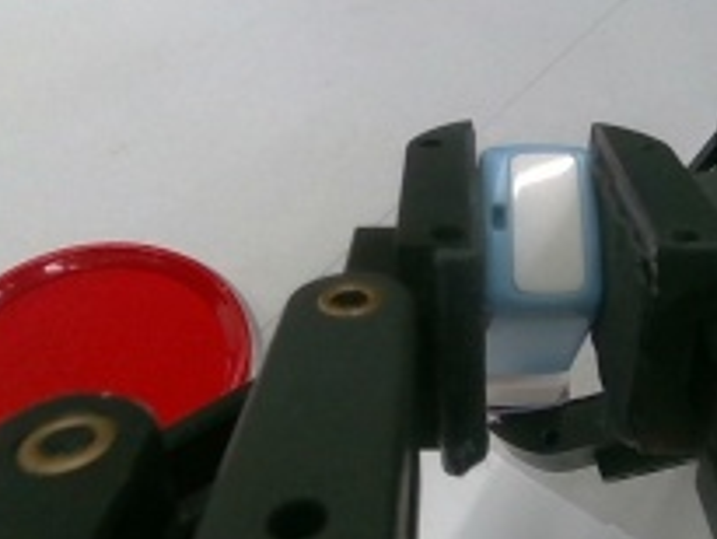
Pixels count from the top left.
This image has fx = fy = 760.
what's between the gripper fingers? A small light blue object with a whitish panel on top is between the fingers.
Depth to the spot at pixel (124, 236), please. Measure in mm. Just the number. 247
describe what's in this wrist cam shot A black gripper is holding a small object between its fingers above a pale surface, with a round dish-like item off to the left.
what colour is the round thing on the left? It's red.
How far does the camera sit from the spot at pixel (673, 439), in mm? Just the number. 92
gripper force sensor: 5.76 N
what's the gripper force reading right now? The gripper force reads 5.76 N.
